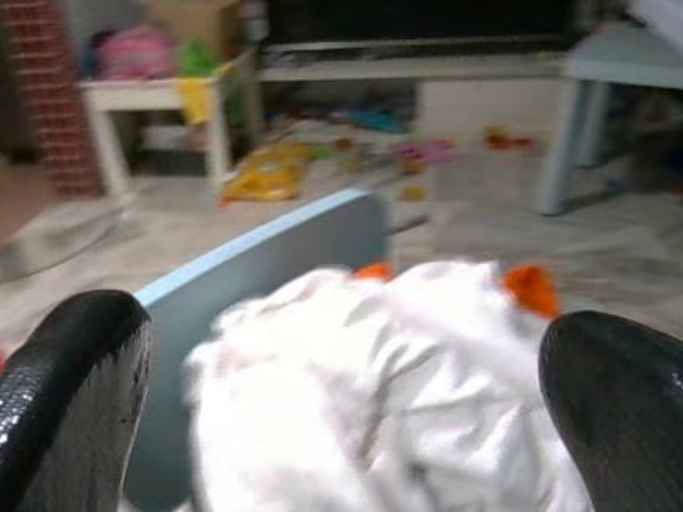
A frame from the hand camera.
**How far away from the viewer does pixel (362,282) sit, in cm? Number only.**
41.4

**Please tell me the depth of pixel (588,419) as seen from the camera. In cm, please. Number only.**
9.0

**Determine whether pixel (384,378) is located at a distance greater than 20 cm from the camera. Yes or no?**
Yes.

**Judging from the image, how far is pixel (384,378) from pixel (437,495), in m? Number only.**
0.061

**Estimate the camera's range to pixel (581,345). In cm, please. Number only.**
9.3

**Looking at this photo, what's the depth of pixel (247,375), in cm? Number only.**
36.5

